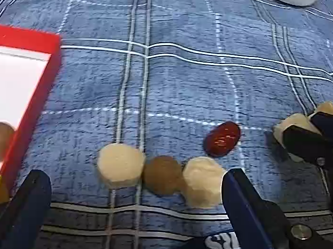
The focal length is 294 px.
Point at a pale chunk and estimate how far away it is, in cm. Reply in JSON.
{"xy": [118, 164], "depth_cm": 16.6}
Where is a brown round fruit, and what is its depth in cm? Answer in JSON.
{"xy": [162, 174], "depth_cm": 15.4}
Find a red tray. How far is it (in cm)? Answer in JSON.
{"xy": [36, 107], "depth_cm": 18.6}
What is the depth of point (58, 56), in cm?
22.1
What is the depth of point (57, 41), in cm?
21.2
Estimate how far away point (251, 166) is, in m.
0.186
